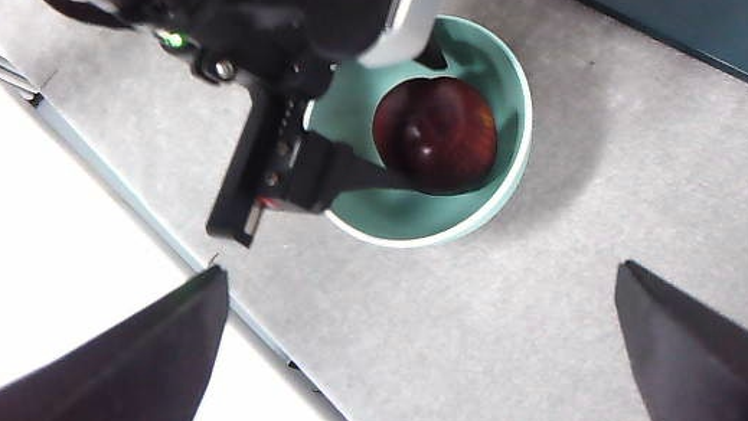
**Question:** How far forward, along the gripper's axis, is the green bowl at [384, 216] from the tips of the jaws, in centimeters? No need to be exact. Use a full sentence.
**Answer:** Along the tool axis, the green bowl at [384, 216] sits beyond the tool tip by 19 centimeters.

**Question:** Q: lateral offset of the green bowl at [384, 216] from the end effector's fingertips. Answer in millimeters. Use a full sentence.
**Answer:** To line the gripper up with the green bowl at [384, 216], it needs to move 20 millimeters to the left.

